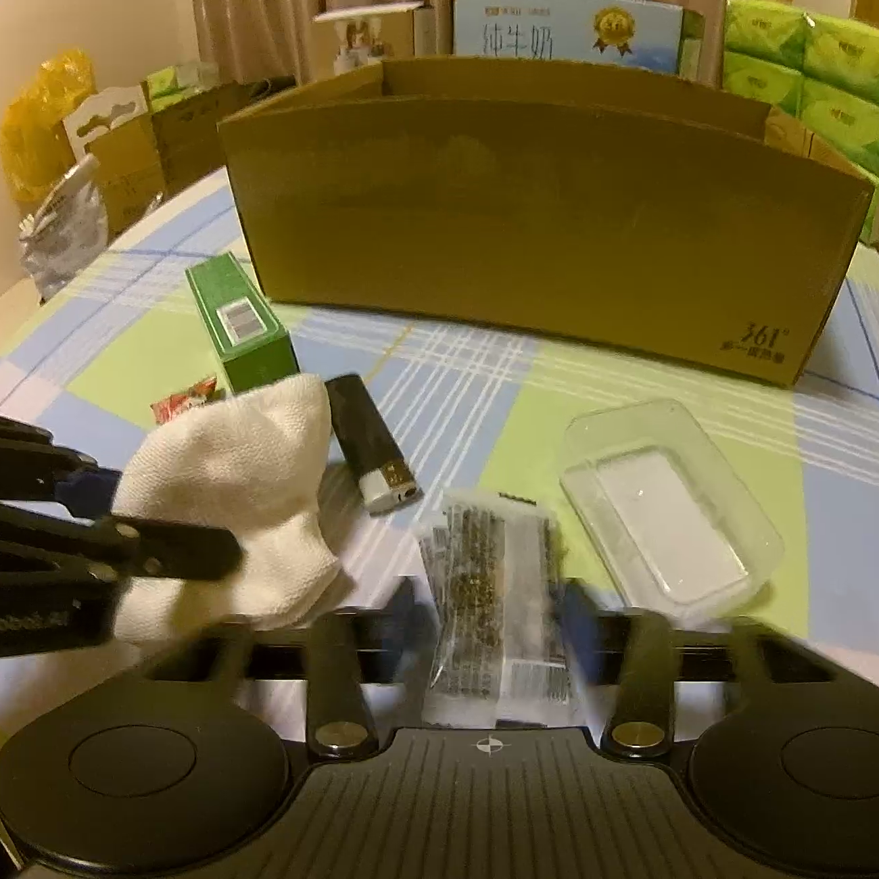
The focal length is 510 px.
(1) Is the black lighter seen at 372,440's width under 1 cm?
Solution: No.
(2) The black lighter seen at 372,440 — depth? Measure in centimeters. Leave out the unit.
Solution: 21.2
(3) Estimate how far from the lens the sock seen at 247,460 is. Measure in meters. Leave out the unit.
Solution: 0.153
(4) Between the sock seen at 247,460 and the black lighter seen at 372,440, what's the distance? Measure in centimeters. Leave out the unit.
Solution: 6.7
